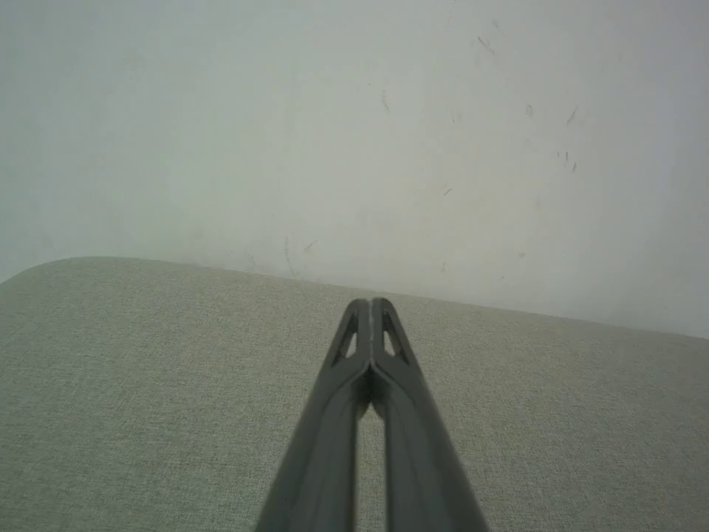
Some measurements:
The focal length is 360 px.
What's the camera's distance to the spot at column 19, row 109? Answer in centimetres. 53.1 cm
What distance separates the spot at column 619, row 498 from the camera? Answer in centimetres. 24.5 cm
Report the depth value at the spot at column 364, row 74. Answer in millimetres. 485 mm
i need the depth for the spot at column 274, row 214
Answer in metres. 0.588 m
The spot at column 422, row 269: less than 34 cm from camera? Nope
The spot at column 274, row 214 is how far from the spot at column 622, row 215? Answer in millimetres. 562 mm
